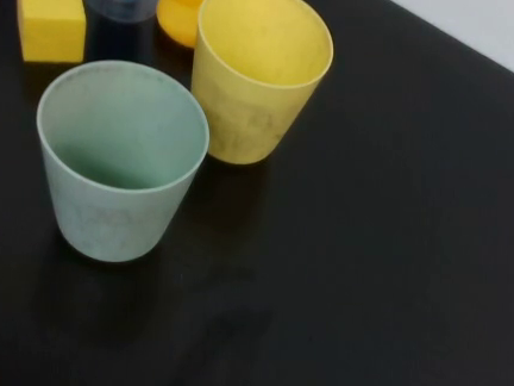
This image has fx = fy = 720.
<question>What's the minimum gripper opening that fits around the mint green cup at pixel 123,129?
A) 26.0 cm B) 14.8 cm C) 8.4 cm</question>
<answer>C</answer>
<question>distance the mint green cup at pixel 123,129 and the yellow cup at pixel 265,45
A) 12.9 cm B) 8.5 cm C) 5.6 cm</question>
<answer>A</answer>
<question>Which is the more distant of the mint green cup at pixel 123,129 and the yellow cup at pixel 265,45?
A) the mint green cup B) the yellow cup</question>
<answer>B</answer>
